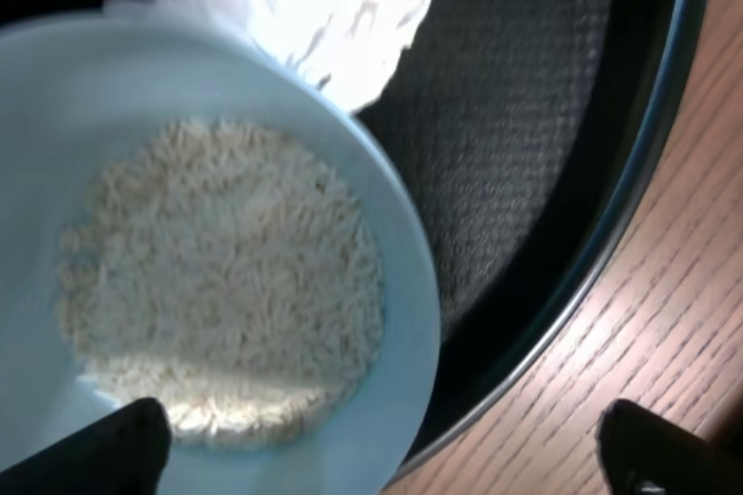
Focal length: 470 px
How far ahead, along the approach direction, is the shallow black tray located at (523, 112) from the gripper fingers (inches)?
roughly 2.7 in
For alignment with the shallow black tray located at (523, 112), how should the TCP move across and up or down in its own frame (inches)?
1.6 in to the right, 2.0 in up
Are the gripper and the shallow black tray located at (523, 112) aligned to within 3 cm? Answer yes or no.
no
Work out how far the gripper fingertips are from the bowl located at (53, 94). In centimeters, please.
roughly 9.9 cm
